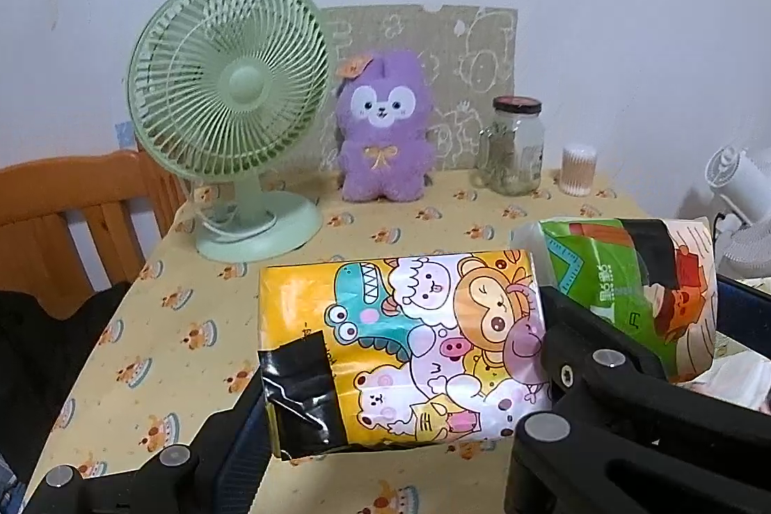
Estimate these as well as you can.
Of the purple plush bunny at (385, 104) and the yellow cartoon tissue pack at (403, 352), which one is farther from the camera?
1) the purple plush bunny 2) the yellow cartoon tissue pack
1
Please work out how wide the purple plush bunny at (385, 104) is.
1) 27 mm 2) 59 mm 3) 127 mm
3
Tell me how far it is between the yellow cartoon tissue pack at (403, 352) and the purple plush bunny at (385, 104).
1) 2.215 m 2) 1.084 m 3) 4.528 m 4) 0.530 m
4
